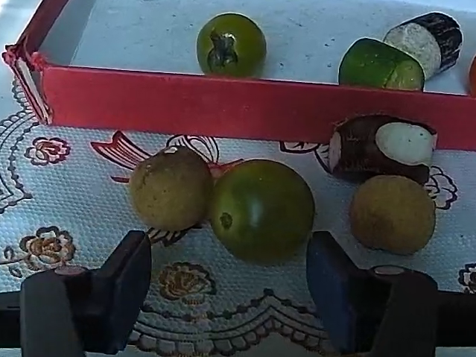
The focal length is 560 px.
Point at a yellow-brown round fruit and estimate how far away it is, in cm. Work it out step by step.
Position in the image: (170, 187)
Opposite edges: (135, 210), (209, 172)
Size in pixels = sqrt((209 - 135)^2 + (210 - 172)^2) = 83 px
True size ≈ 2.7 cm
Depth = focal length * true size / size in pixels = 560 * 2.7 / 83 = 18.2 cm
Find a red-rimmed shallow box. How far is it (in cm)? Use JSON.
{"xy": [108, 9], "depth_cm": 32.5}
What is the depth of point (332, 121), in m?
0.226
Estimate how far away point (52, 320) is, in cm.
8.2
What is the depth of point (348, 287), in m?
0.101
